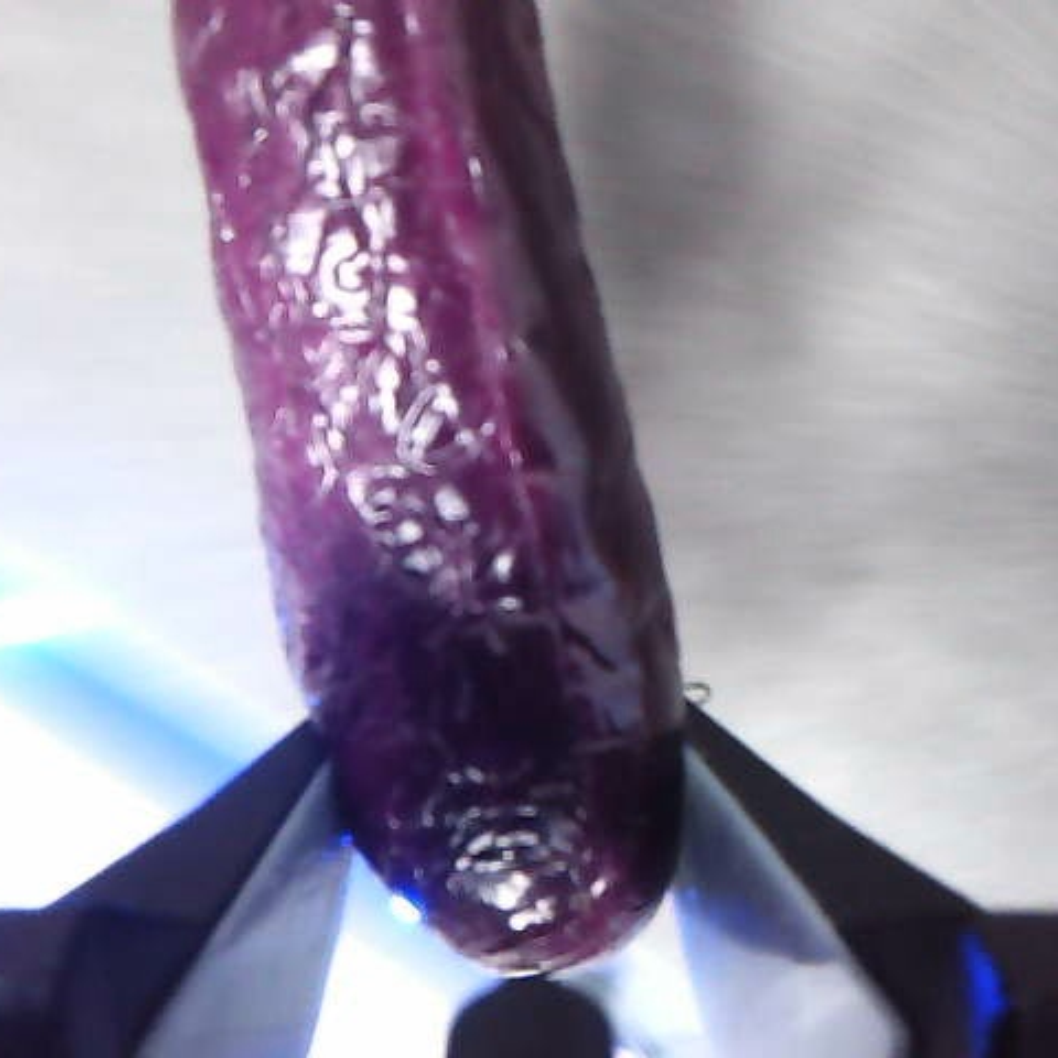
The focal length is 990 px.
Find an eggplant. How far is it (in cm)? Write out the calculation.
Location: (470, 594)
Opposite edges: (260, 507), (628, 428)
Span in the image = sqrt((628 - 260)**2 + (507 - 428)**2) = 376 px
True span ~ 3.9 cm
Depth = focal length * true span / span in the image = 990 * 3.9 / 376 = 10.3 cm
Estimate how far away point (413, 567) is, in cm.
9.6
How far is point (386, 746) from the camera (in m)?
0.10
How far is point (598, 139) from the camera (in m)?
0.15
